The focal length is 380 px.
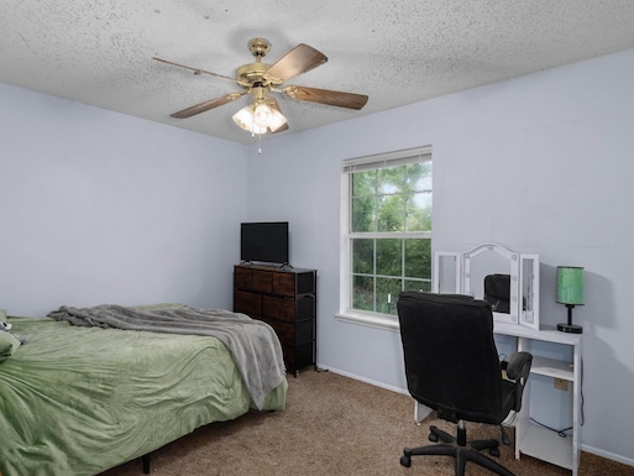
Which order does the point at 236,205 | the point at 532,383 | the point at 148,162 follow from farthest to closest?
the point at 236,205
the point at 148,162
the point at 532,383

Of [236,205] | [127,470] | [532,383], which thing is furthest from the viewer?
[236,205]

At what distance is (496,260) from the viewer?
2.97 metres

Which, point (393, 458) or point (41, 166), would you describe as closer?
point (393, 458)

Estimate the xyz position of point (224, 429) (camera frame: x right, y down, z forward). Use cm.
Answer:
(-67, 138, 270)

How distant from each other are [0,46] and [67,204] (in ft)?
4.26

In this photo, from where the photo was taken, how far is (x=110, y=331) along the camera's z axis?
2645 mm

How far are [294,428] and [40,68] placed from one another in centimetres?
315

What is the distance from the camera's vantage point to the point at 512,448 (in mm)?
2599

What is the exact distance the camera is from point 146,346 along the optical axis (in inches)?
91.0

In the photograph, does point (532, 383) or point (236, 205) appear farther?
point (236, 205)

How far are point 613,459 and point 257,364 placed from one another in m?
2.35

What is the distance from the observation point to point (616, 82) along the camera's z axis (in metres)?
2.57

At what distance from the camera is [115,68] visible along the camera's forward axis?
2667 millimetres

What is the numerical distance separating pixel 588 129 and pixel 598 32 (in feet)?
1.90

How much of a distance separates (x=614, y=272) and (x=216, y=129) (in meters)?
3.63

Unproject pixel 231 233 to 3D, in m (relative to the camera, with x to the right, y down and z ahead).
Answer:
(-1.04, -0.06, 4.61)

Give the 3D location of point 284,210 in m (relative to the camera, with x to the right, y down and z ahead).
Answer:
(-0.38, -0.31, 4.36)

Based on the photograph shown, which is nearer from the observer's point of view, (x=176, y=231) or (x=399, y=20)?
(x=399, y=20)

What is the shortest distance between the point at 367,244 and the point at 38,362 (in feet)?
9.30

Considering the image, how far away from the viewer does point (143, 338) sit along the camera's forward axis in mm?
2521

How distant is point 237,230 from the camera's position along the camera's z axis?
4.70 metres

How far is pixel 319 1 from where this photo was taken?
78.4 inches
